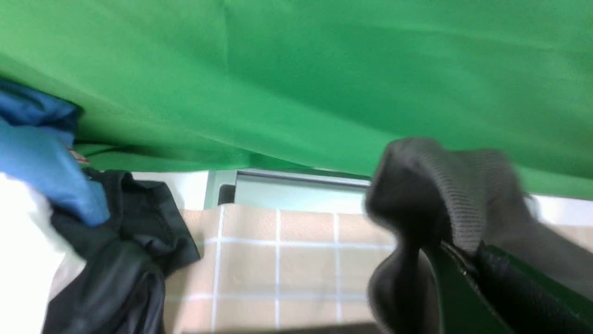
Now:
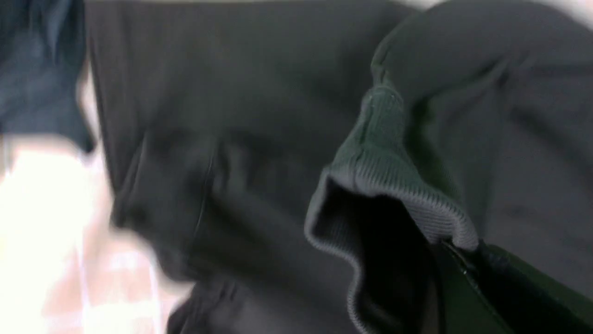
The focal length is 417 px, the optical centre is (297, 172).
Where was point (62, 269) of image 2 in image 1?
out of view
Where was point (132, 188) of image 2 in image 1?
out of view
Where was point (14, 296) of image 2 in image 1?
out of view
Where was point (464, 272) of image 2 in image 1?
on the gripper
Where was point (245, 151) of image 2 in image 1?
out of view
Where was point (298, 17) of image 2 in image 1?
out of view
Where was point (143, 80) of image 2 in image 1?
out of view
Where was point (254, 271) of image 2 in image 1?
out of view
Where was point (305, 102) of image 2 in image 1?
out of view
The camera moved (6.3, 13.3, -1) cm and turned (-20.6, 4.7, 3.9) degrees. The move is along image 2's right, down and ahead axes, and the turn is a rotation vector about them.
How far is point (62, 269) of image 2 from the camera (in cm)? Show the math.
Match in image 1: out of view, so can't triangulate
Depth: about 30.4 cm
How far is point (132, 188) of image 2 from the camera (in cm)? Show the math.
Match in image 1: out of view, so can't triangulate
Depth: about 31.4 cm
